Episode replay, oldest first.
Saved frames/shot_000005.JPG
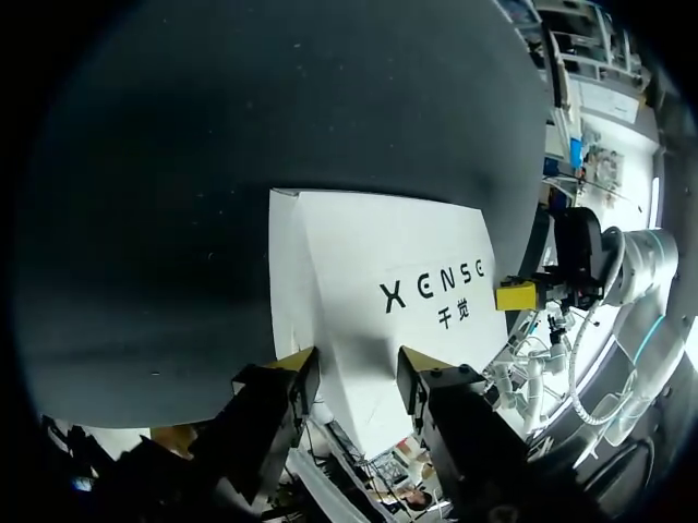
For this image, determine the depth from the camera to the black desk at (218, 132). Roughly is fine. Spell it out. Ten centimetres.
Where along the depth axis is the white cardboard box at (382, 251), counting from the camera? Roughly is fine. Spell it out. Thirteen centimetres.
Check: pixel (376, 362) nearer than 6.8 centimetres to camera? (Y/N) N.
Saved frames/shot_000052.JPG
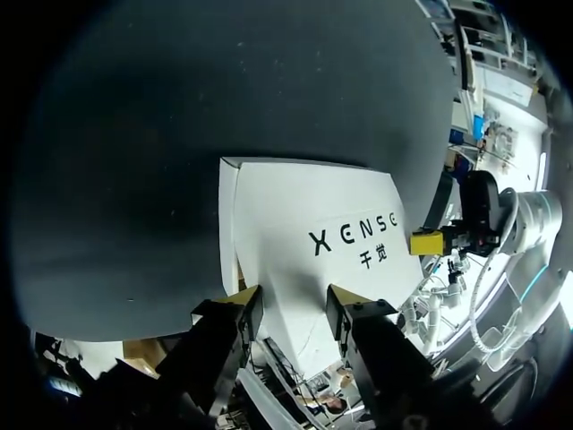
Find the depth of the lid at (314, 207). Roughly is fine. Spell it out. Thirteen centimetres.
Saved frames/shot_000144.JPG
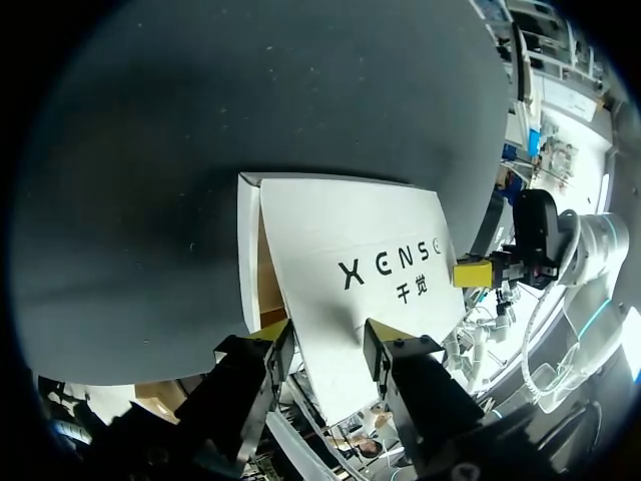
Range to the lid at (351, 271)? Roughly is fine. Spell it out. Thirteen centimetres.
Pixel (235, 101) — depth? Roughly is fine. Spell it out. Ten centimetres.
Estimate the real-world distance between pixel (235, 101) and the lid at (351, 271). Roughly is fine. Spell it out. Thirteen centimetres.
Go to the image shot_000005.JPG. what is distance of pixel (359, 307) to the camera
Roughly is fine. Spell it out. Twelve centimetres.
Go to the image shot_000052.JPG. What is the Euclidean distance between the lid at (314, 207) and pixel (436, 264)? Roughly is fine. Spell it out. Four hundred seven centimetres.
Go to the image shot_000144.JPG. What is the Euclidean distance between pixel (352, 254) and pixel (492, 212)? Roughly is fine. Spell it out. One hundred ten centimetres.
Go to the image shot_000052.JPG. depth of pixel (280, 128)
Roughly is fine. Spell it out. Fifteen centimetres.
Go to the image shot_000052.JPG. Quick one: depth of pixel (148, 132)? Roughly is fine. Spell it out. Nine centimetres.
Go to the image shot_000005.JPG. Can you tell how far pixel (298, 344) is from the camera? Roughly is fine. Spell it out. Fourteen centimetres.
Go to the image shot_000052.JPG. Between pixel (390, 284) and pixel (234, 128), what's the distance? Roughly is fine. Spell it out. Twenty-one centimetres.
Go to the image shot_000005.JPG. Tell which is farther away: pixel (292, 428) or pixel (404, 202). Pixel (404, 202).
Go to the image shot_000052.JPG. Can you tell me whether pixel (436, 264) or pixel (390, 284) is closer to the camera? Pixel (390, 284).
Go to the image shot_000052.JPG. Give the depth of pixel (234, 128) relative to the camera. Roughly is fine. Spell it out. Thirteen centimetres.
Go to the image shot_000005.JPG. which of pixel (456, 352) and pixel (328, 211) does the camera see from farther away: Pixel (456, 352).
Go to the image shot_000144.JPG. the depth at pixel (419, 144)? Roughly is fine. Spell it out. Twenty-one centimetres.
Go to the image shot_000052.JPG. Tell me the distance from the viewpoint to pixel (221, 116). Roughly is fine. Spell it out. Twelve centimetres.
